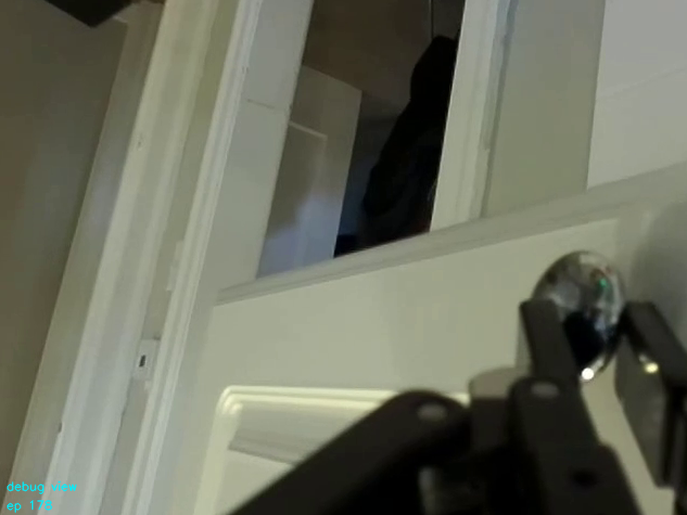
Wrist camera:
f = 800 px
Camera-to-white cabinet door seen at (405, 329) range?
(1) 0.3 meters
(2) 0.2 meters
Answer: (1) 0.3 meters
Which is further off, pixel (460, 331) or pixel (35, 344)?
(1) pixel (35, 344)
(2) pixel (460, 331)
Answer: (1) pixel (35, 344)
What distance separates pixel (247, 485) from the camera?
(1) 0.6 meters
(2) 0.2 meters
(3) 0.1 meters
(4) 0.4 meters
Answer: (4) 0.4 meters
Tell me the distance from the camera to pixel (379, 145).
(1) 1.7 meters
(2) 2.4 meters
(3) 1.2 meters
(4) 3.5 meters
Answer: (4) 3.5 meters
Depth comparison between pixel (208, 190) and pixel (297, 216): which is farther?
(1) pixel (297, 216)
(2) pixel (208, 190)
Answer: (1) pixel (297, 216)
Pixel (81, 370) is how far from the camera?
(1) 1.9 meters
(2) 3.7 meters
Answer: (1) 1.9 meters
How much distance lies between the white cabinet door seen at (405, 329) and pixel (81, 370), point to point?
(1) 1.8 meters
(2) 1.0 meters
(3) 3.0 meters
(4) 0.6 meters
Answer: (1) 1.8 meters
